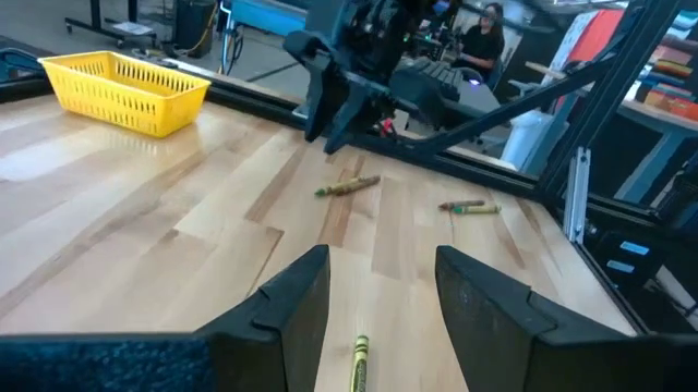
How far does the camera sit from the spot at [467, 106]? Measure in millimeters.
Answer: It's roughly 807 millimeters from the lens.
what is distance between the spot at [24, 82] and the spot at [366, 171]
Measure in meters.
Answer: 0.437 meters
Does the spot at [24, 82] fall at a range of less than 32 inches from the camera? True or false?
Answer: true
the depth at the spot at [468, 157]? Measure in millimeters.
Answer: 635 millimeters, roughly.
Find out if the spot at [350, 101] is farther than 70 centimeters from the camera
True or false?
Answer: false
